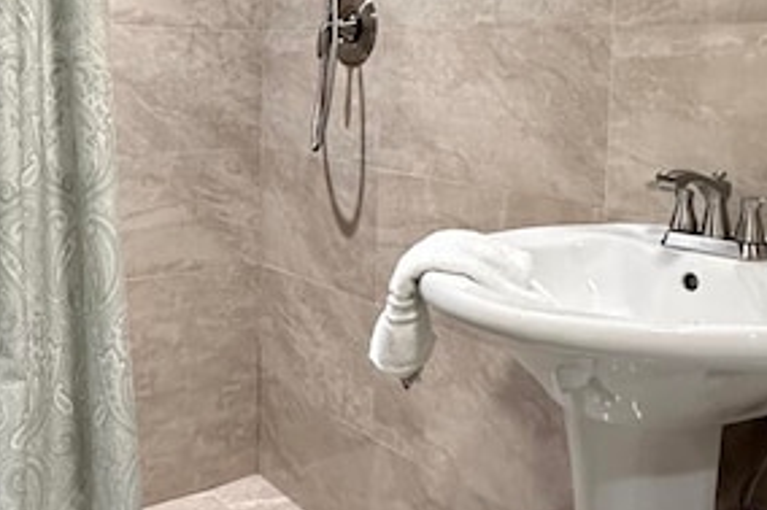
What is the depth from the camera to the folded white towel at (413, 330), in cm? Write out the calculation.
Edge pixels: (370, 362), (527, 252)
True size across the line of sight ≈ 24.3 cm
Size in the image = sqrt((527 - 370)^2 + (362 - 252)^2) = 192 px
Focal length ≈ 960 px
Depth = focal length * true size / size in the image = 960 * 24.3 / 192 = 121.5 cm
